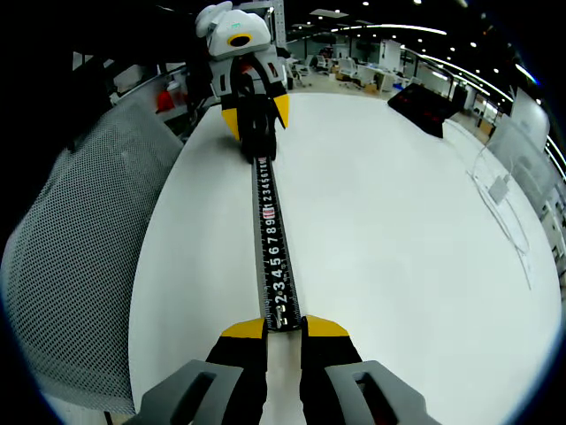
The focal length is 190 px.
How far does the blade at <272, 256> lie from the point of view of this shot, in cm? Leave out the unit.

15.0

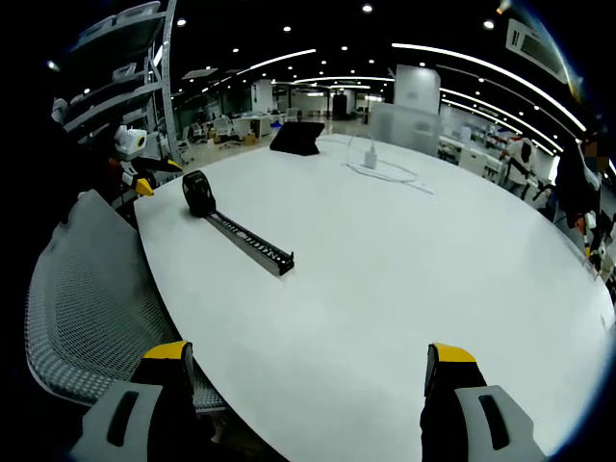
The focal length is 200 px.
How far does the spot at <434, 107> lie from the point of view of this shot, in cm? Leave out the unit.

295.5

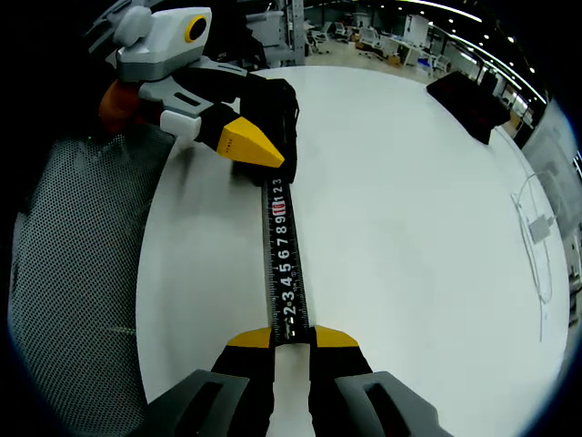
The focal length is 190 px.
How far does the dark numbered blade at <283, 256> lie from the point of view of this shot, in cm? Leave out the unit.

12.5

